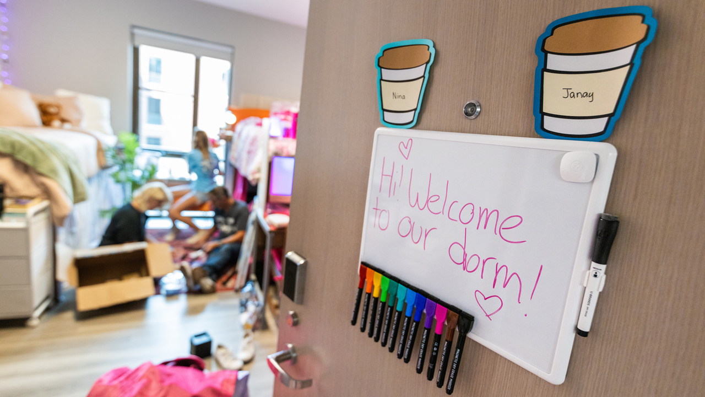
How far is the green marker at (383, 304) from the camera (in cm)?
57.3
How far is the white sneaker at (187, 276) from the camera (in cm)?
257.0
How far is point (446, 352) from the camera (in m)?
0.462
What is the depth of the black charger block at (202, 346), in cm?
192.1
